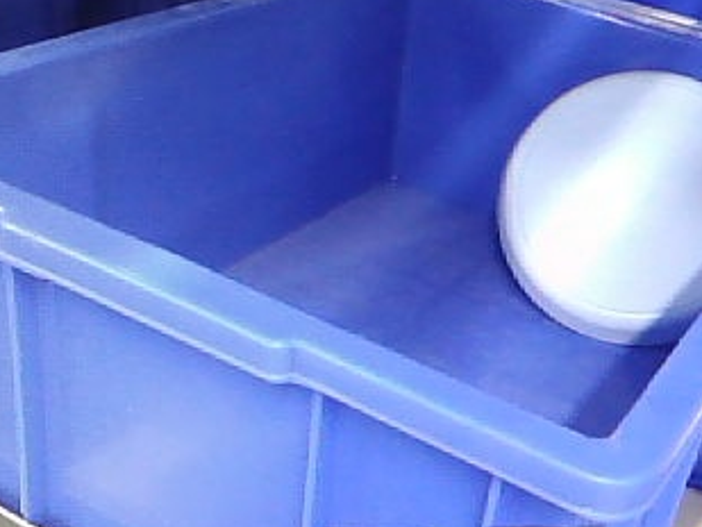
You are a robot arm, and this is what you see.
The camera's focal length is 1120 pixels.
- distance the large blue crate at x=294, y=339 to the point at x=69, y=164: 25.2 centimeters.
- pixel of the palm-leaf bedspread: Not in the image.
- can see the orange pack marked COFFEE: No.
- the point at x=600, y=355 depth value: 66.8 centimeters.
